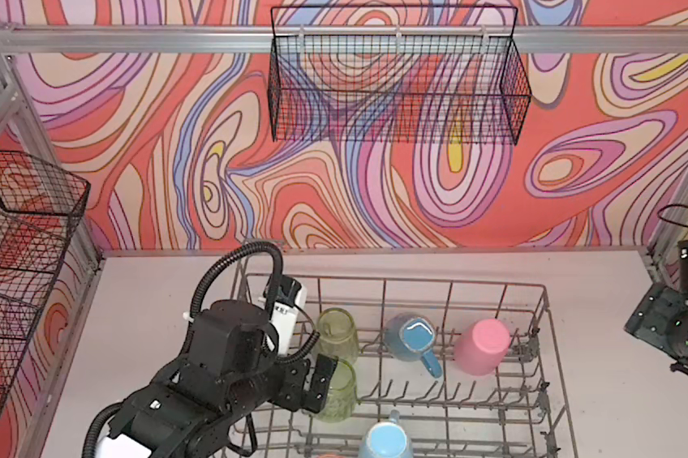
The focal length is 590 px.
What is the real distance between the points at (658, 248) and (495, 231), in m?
0.35
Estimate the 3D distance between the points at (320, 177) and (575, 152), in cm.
48.7
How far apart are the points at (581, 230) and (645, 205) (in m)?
0.13
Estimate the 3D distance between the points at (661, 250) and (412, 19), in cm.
73.7
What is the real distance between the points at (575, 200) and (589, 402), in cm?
42.8
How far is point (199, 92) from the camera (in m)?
1.02
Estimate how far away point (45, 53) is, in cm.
95.5
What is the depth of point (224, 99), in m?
1.03
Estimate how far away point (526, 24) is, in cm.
94.1
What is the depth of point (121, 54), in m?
0.96
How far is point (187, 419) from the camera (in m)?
0.51
